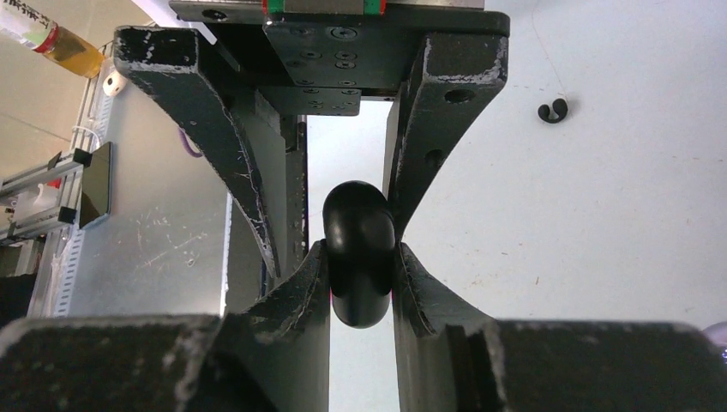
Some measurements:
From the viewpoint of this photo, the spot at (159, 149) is 63 centimeters away.
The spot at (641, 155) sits 33 centimeters from the camera.
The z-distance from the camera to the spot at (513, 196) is 37 centimeters.
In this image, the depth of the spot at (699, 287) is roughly 29 centimeters.
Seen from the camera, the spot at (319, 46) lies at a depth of 10 centimeters.
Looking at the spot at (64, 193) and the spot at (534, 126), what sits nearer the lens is the spot at (534, 126).
